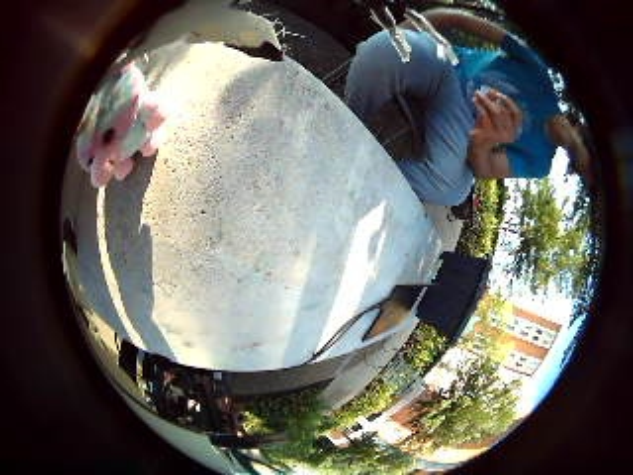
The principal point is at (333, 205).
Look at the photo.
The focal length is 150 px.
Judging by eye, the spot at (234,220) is 163 millimeters from the camera.
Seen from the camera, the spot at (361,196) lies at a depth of 276 millimeters.
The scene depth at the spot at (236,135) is 143 millimeters.
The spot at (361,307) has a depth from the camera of 359 millimeters.
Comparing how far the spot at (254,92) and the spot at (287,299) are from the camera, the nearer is the spot at (254,92).
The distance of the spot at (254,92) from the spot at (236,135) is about 65 millimeters.
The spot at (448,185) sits 362 millimeters from the camera.
